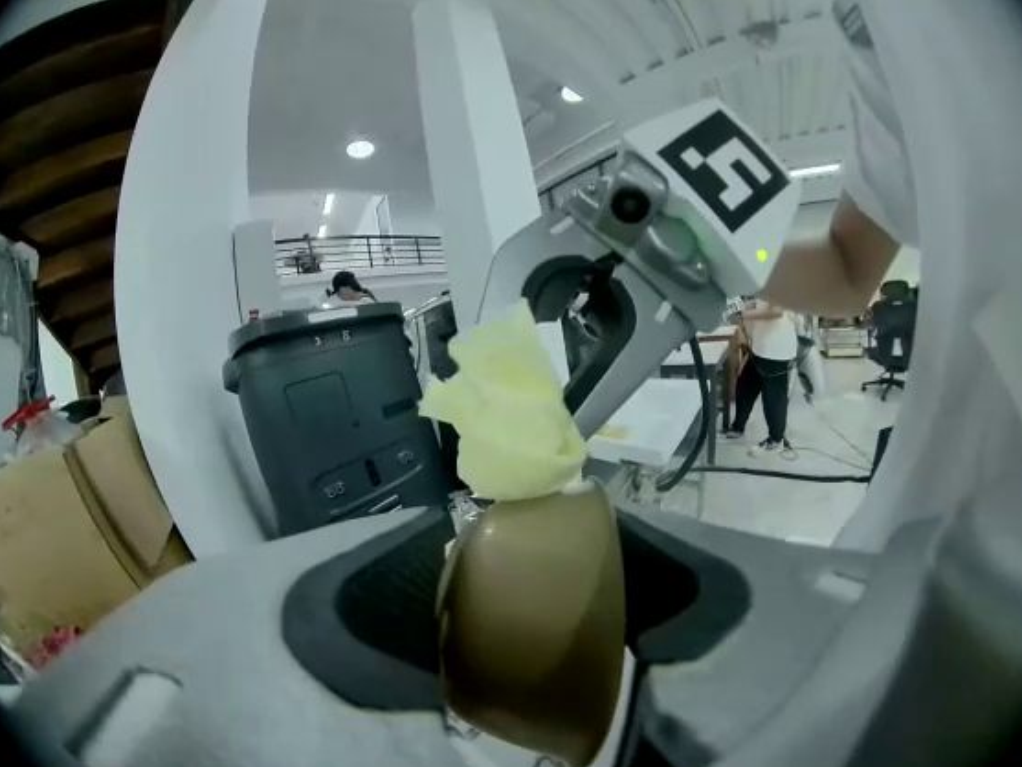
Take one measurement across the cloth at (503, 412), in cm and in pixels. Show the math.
True span ~ 3.7 cm
Opposite edges: (457, 432), (561, 387)
Span in the image = sqrt((561 - 457)**2 + (432 - 387)**2) = 113 px
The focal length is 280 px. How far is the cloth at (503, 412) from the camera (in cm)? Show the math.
Depth = focal length * true span / span in the image = 280 * 3.7 / 113 = 9.2 cm
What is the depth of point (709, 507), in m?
1.460
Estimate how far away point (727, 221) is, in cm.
9.8
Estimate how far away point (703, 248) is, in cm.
11.6
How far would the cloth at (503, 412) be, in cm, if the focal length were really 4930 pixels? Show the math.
Depth = focal length * true span / span in the image = 4930 * 3.7 / 113 = 161.4 cm
